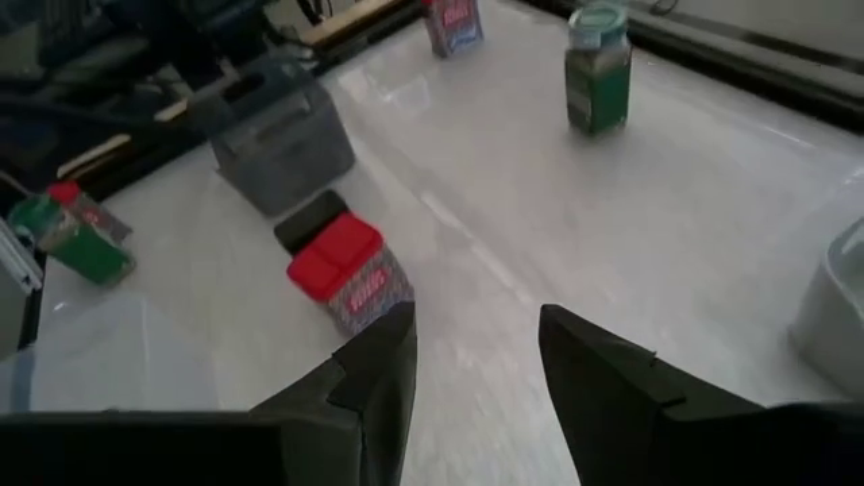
Query: Determine if the red-lidded container located at <346, 272> is positioned left of the end effector. Write 1 for yes and 0 for no.
Result: 1
Query: Along the gripper's forward direction, how far do the fingertips have left to the red-lidded container located at <346, 272> (centimetres)?
Result: About 17.9 centimeters
